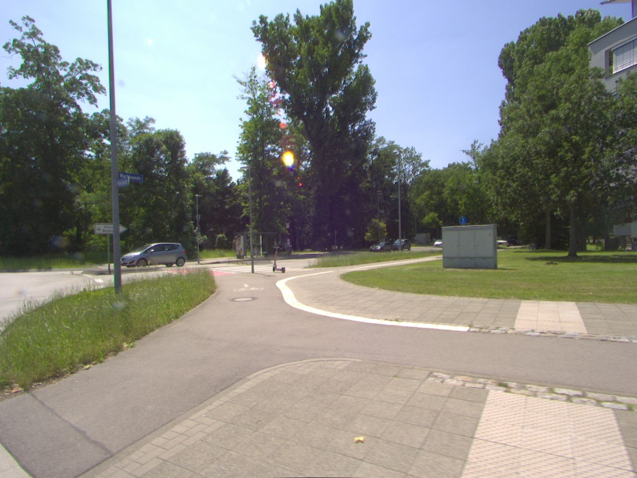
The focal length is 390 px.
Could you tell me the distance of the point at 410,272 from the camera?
50.5 ft

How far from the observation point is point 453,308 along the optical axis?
7.46 metres

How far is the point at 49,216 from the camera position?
112ft

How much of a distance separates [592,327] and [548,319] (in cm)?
69

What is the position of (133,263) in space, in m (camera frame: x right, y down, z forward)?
(-11.64, 1.46, 24.49)

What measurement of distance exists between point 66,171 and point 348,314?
122 ft

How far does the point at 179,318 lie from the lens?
7580 millimetres

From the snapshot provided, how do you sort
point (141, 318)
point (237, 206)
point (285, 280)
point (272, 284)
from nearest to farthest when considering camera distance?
point (141, 318) < point (272, 284) < point (285, 280) < point (237, 206)

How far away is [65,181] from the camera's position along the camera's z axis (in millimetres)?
33621

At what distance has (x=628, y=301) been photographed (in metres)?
7.29

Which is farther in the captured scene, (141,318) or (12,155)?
(12,155)

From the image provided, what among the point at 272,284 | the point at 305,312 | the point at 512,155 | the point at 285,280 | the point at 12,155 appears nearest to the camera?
the point at 305,312

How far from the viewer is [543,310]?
6906 millimetres

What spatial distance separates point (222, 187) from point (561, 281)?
53.6 m

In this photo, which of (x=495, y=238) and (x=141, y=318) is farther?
(x=495, y=238)

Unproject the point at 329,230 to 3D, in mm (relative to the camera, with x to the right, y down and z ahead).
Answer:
(1683, -1160, 59599)

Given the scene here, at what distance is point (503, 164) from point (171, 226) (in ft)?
99.2

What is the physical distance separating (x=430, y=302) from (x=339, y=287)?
361 cm

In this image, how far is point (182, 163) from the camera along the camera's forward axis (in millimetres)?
38884

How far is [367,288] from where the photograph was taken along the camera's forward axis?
35.2 ft

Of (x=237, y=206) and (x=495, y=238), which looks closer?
(x=495, y=238)

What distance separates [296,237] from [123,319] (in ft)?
208

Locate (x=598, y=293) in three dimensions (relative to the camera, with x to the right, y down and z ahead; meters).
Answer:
(5.91, 1.11, 8.27)
